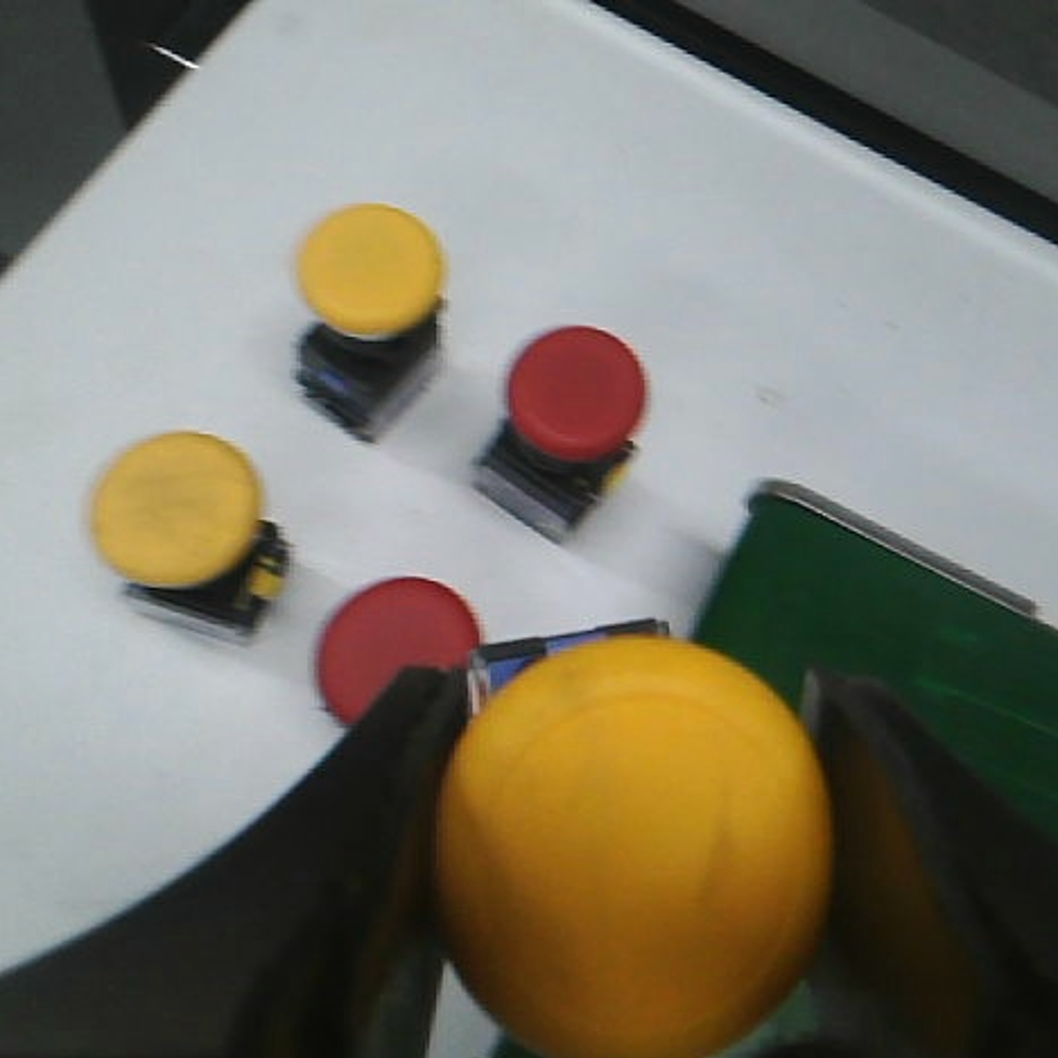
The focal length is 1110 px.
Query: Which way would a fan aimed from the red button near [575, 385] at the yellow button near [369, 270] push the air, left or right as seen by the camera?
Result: left
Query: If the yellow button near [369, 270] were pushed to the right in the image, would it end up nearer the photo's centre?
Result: yes
